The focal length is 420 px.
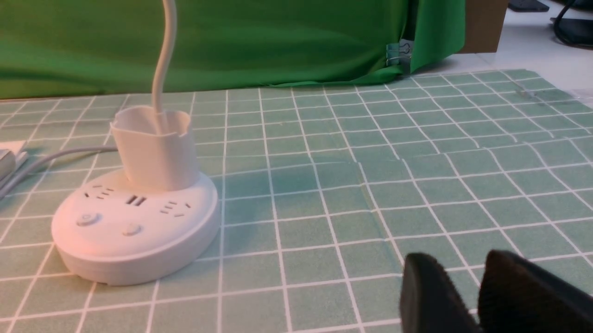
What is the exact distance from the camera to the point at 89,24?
0.57 metres

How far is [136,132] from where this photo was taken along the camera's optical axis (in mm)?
340

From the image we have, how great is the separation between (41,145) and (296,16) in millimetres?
366

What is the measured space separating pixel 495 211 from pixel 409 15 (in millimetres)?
368

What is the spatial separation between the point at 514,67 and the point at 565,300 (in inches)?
27.02

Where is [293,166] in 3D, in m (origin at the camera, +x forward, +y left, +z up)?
(0.455, 0.012, 0.009)

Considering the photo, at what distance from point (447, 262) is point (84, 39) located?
54.7cm

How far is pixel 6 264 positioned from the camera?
34.0 cm

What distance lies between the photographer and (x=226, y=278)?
1.069 feet

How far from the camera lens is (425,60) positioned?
0.67 meters

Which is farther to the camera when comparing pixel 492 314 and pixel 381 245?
pixel 381 245

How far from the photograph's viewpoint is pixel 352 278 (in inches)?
12.79

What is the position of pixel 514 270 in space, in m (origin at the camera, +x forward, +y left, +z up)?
(0.097, -0.048, -0.022)

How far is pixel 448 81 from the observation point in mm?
637

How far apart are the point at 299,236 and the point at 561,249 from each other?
216 mm

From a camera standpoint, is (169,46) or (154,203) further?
(154,203)

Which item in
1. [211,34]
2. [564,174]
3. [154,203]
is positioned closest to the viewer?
[154,203]

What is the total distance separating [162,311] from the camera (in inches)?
11.90

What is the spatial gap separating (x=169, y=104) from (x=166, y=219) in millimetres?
289

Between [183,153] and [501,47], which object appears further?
[501,47]

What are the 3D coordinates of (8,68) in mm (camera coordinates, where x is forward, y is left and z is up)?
(570, 403, 143)

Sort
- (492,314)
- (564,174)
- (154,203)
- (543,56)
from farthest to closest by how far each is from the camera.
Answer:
1. (543,56)
2. (564,174)
3. (154,203)
4. (492,314)

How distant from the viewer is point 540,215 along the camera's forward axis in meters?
0.38
